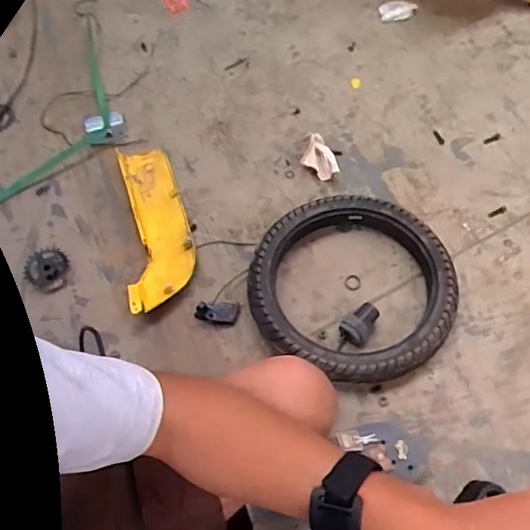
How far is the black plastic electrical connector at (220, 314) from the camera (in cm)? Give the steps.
Edge pixels: (194, 312), (239, 313)
Actual size ≈ 8.1 cm
Size in the image = √((239 − 194)² + (313 − 312)²) = 45 px
Focal length ≈ 540 px
Depth = focal length × actual size / size in the image = 540 × 8.1 / 45 = 97.2 cm
